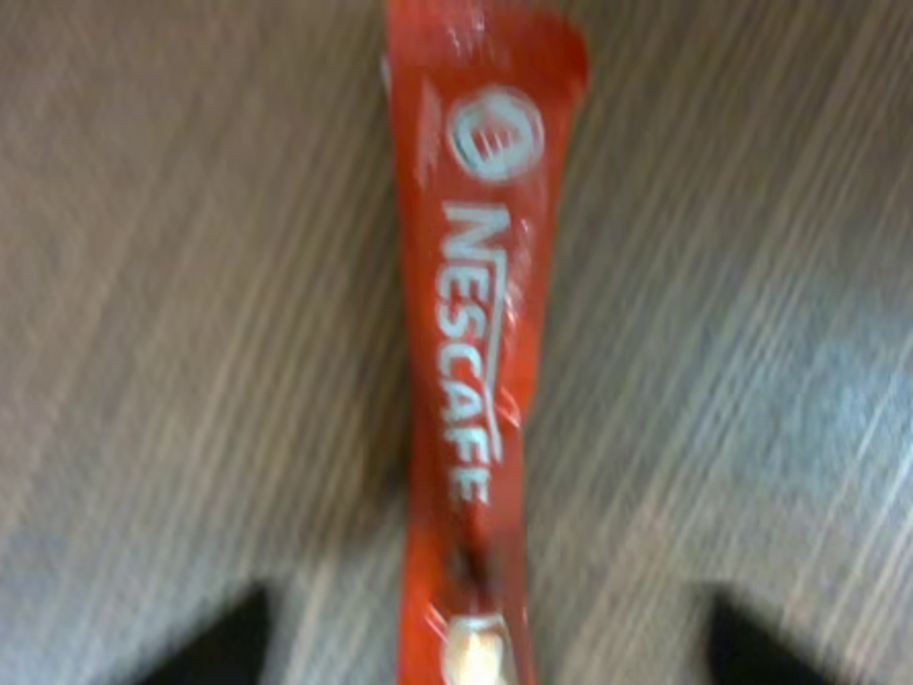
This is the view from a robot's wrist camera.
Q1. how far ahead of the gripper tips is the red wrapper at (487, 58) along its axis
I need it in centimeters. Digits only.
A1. 3.9

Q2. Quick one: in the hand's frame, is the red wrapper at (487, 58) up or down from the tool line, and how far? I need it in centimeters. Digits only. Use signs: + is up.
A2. 7.2

